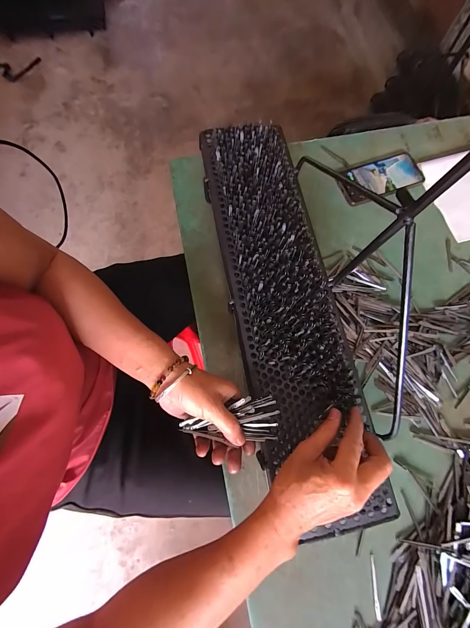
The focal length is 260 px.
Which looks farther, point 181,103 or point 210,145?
point 181,103

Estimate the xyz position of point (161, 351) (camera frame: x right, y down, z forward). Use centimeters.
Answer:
(-8.2, 4.2, 29.0)

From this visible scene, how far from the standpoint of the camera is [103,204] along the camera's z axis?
1225 millimetres

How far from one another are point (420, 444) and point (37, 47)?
2.549m

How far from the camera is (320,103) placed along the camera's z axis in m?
1.335

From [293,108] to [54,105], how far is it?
4.124 feet

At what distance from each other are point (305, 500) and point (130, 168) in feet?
4.712

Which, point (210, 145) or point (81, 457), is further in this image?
point (210, 145)

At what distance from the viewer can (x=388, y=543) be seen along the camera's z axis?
0.355 m

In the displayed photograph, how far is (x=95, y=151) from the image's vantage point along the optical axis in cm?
132.3

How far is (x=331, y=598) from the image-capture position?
33.3 centimetres

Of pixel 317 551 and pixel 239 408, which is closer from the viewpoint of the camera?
pixel 239 408

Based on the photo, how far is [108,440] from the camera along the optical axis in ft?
1.320

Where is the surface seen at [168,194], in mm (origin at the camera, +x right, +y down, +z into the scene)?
(-308, -550, 1205)

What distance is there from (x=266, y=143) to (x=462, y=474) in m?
0.572

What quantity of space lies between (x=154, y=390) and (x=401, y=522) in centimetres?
38.6

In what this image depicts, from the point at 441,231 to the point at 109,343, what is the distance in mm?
589

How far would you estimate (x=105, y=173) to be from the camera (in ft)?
4.235

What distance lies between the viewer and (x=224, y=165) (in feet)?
1.358

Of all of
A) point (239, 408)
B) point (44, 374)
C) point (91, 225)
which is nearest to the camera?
point (44, 374)

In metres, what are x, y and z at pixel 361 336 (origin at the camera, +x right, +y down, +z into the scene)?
(0.206, 0.036, 0.425)

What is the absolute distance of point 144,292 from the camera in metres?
0.521

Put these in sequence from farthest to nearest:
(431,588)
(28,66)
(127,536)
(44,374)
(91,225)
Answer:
(28,66) > (91,225) > (127,536) > (431,588) > (44,374)
